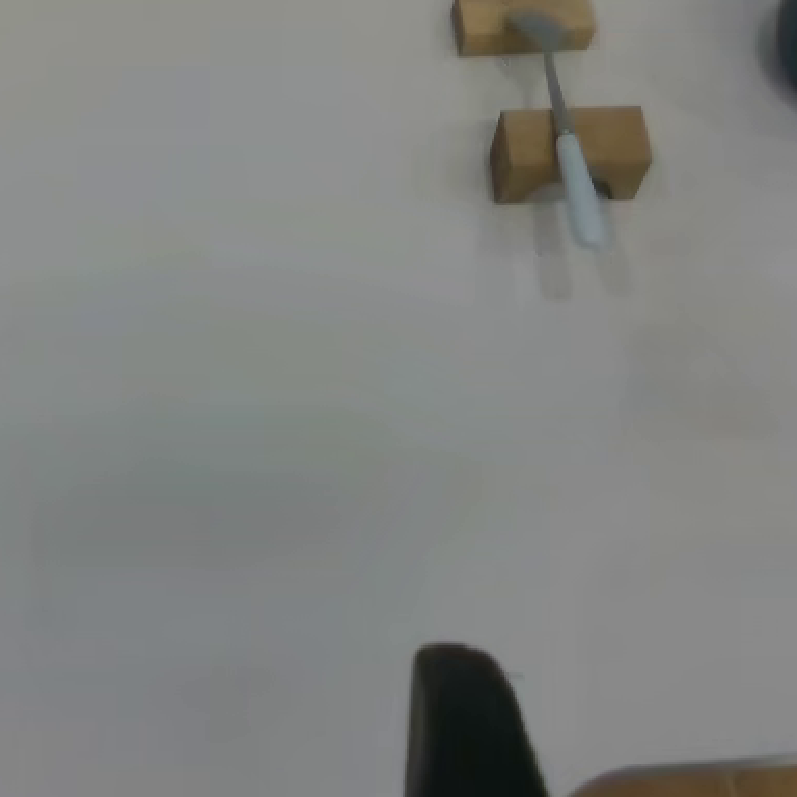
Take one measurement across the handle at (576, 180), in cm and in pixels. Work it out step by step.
Real span: about 5.1 cm
Opposite edges: (565, 133), (594, 248)
Span in pixels = sqrt((594 - 565)^2 + (248 - 133)^2) = 119 px
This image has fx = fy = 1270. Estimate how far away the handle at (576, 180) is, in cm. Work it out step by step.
Depth = focal length * real span / span in pixels = 1270 * 5.1 / 119 = 54.4 cm
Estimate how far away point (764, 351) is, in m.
0.53
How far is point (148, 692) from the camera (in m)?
0.47
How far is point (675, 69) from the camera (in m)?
0.59
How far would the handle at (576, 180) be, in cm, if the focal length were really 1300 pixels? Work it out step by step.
Depth = focal length * real span / span in pixels = 1300 * 5.1 / 119 = 55.7 cm
